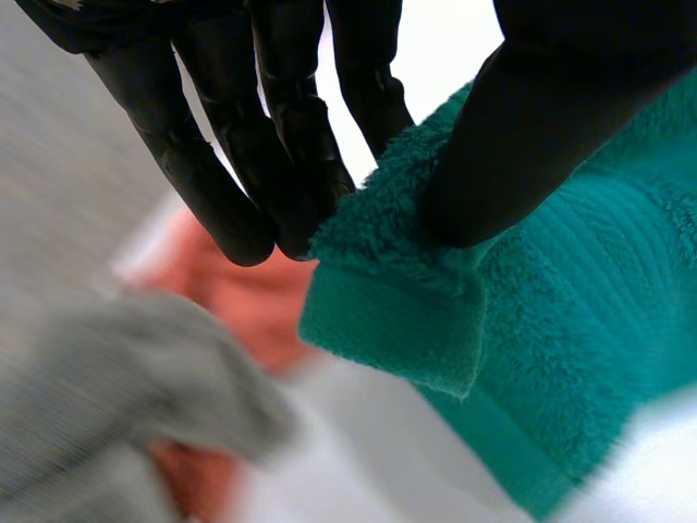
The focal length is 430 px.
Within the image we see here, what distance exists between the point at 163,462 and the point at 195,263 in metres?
0.15

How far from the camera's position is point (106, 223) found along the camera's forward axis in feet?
1.80

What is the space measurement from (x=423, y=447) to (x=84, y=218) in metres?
0.50

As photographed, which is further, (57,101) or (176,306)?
(57,101)

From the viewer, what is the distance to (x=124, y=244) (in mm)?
571

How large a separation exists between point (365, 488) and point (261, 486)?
7.1cm

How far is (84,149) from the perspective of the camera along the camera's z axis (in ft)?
1.67

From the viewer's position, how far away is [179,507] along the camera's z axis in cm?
25.1

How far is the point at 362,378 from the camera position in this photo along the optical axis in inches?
11.08

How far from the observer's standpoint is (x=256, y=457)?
271mm

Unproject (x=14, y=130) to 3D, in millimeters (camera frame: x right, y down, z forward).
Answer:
(-365, -147, 462)

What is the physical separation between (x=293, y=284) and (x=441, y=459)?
6.82 inches

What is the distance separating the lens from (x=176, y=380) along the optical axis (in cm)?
25.0

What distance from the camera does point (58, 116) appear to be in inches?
18.99

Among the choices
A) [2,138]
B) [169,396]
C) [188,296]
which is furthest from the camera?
[2,138]

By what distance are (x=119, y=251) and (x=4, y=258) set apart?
4.75 inches

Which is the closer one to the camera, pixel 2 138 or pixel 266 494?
pixel 266 494

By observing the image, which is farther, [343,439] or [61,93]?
[61,93]

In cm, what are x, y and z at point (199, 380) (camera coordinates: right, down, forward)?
(-8.9, 6.9, 25.4)

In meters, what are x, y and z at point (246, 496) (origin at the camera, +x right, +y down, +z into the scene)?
(-0.065, 0.146, 0.268)

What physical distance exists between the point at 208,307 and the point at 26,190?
1.060 ft

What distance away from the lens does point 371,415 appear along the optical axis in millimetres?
265

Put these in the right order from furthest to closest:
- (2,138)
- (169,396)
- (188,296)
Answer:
(2,138)
(188,296)
(169,396)
